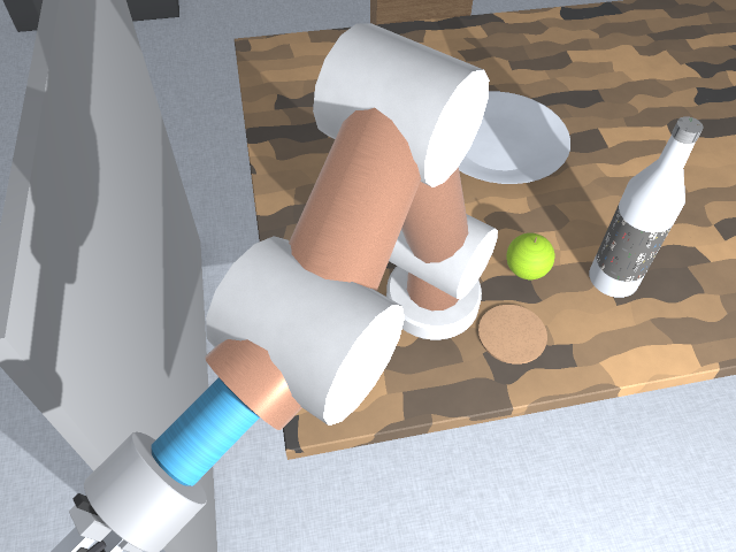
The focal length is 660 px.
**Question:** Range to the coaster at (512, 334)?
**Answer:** 0.943 m.

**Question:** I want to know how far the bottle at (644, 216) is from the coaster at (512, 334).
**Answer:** 0.241 m.

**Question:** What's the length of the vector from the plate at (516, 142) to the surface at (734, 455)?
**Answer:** 0.925 m.

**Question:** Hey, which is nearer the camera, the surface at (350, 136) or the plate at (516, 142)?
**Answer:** The surface at (350, 136).

